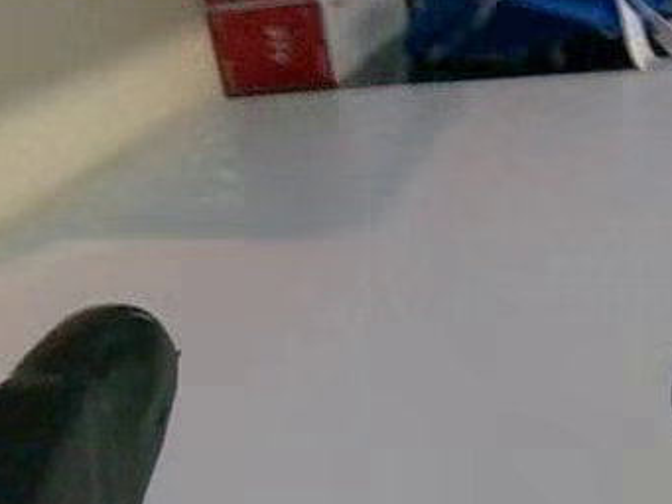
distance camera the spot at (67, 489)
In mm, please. 70 mm or so.
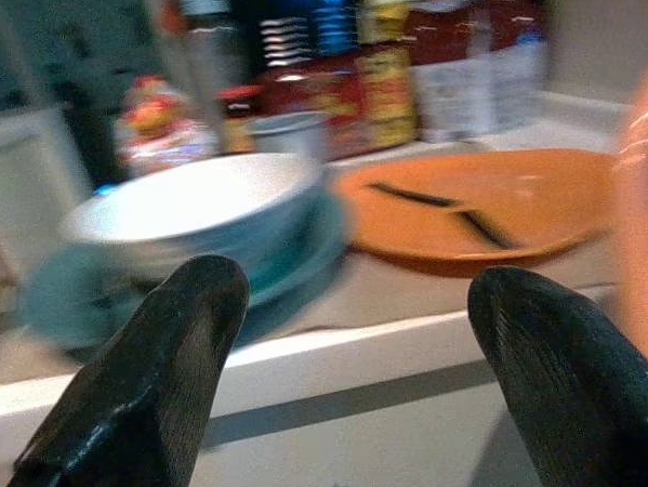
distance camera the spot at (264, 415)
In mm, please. 272 mm or so.
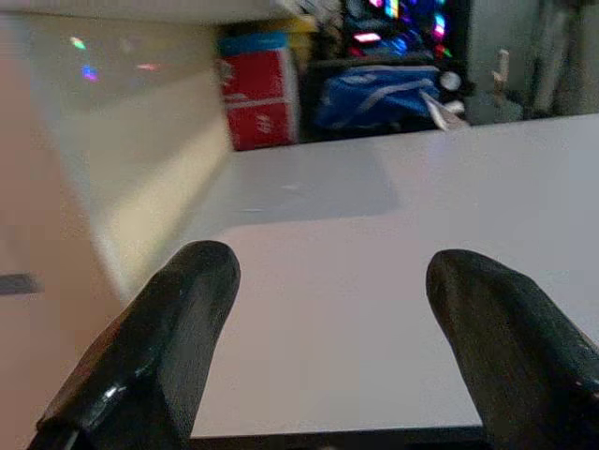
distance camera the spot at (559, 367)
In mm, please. 58 mm or so.
